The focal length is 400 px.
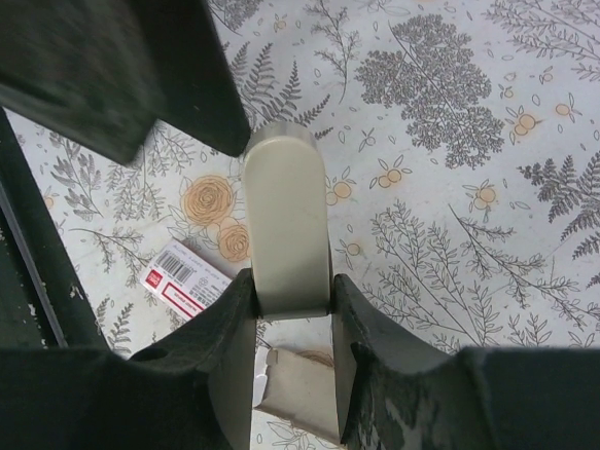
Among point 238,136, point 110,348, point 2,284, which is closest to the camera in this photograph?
point 238,136

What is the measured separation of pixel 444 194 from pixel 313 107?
0.115 m

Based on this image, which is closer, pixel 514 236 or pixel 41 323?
pixel 514 236

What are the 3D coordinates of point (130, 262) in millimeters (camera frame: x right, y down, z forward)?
(-125, 28, 294)

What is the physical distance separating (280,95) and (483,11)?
164mm

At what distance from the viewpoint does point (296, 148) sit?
10.4cm

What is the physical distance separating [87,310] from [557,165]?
13.31 inches

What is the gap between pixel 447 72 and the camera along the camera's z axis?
0.960ft

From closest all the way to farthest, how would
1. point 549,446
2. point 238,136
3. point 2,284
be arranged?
point 549,446, point 238,136, point 2,284

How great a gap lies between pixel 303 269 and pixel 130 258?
21.8 centimetres

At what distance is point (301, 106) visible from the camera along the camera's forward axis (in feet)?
1.005

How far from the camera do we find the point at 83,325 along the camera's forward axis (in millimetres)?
288

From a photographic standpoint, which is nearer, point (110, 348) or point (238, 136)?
point (238, 136)

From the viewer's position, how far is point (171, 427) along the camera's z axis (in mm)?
50

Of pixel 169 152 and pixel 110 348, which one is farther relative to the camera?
pixel 169 152

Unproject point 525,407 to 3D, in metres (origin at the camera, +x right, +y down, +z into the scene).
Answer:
(0.017, 0.014, 0.030)

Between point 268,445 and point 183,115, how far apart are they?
0.649 ft

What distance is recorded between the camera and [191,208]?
0.977 feet

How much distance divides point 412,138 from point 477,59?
0.078m

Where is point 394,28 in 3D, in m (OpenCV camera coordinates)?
(0.073, -0.152, 0.312)

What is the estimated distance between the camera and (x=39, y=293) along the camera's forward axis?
0.997ft

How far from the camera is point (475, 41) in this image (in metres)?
0.296

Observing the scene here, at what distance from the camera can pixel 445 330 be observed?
0.242m
